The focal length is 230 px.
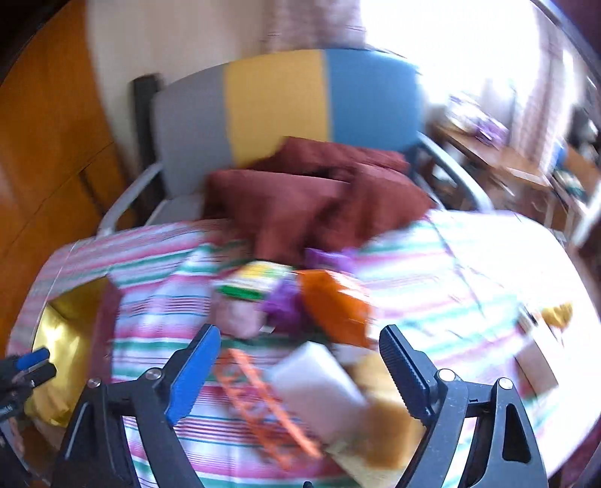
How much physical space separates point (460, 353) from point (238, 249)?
1.240ft

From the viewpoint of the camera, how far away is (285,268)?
0.312 metres

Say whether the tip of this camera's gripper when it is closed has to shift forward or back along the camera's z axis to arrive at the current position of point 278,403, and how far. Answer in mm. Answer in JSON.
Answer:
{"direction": "forward", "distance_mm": 60}

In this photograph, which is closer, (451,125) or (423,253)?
(423,253)

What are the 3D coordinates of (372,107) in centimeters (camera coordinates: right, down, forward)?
(27.5, -58.0, 69.1)

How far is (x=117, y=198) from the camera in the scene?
104.3 cm

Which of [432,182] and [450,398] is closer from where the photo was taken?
[450,398]

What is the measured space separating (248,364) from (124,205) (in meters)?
0.815

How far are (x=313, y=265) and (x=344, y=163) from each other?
1.322 feet

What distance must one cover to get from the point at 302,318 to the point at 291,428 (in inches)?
5.03

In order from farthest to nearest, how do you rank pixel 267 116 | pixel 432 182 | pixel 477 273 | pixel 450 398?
pixel 432 182, pixel 267 116, pixel 477 273, pixel 450 398

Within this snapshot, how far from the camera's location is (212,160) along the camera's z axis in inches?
33.32

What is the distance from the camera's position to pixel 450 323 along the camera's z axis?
26.6 cm

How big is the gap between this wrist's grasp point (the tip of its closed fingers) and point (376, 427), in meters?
0.107

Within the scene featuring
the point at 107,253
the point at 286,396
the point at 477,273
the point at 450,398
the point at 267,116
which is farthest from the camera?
the point at 267,116

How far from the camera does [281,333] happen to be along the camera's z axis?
280mm

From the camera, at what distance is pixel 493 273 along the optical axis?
0.307 metres

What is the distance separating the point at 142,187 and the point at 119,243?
0.451 meters

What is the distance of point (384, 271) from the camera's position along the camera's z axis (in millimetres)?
336

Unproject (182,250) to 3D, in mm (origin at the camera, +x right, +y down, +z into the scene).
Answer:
(-220, -24, 397)

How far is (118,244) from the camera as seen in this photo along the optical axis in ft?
1.470

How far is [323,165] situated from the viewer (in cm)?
59.8

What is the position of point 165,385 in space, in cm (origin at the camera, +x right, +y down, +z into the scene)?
(-4.8, 4.4, 6.4)

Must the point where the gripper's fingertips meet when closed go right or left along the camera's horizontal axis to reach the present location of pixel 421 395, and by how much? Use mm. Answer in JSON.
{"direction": "right", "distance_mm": 42}

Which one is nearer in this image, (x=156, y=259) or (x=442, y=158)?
(x=156, y=259)

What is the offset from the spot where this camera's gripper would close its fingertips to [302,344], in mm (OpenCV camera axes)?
(3, 62, 137)

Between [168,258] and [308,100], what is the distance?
72.0cm
